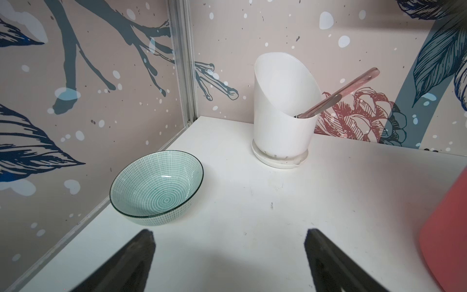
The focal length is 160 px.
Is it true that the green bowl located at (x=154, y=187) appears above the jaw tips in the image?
Yes

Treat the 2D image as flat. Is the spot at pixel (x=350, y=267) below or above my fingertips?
Below

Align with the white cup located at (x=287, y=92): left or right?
Right

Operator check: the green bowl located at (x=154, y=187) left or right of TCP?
Left

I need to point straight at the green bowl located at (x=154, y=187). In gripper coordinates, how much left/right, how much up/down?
11.5 cm to the left / 8.2 cm down

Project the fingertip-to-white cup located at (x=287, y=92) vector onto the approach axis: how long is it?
27.9 cm

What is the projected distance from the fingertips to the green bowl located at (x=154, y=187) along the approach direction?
13.1 cm

